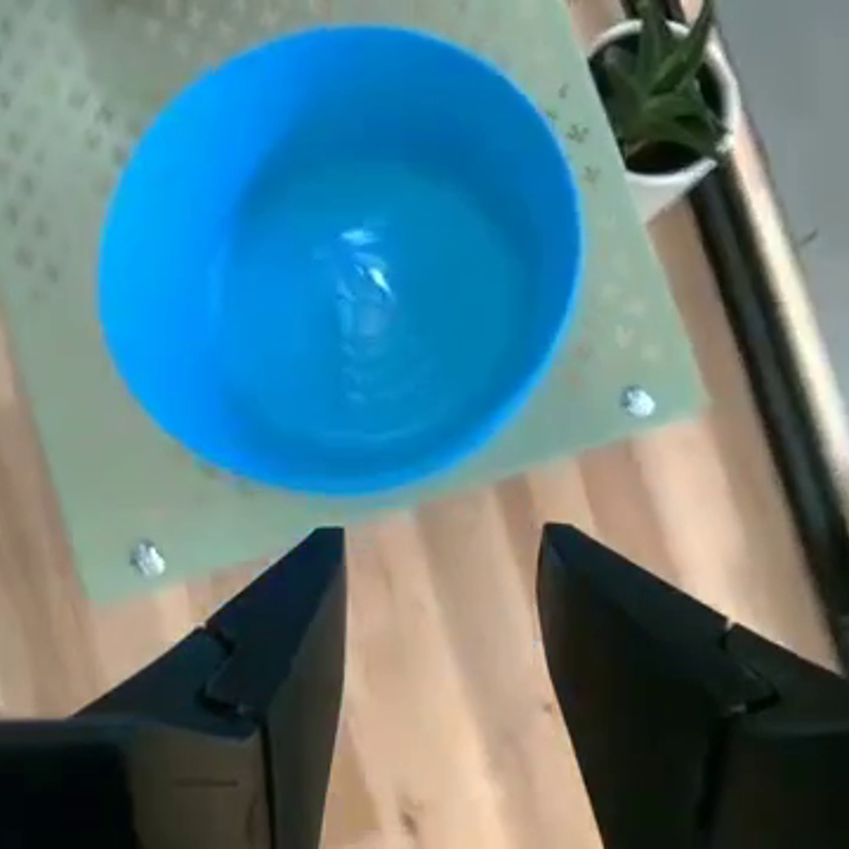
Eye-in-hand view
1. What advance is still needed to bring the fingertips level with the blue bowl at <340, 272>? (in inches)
6.0 inches.
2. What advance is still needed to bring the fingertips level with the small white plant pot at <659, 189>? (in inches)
10.2 inches.
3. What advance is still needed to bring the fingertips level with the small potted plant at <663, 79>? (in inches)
10.2 inches.
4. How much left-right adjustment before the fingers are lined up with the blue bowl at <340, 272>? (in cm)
Left 2.3 centimetres.
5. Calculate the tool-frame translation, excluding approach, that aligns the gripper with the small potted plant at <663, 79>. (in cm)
Right 11.0 centimetres and up 8.2 centimetres.
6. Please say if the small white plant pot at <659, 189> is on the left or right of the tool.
Right.
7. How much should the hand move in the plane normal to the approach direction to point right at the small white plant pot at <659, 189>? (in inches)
Right 4.4 inches and up 1.4 inches.
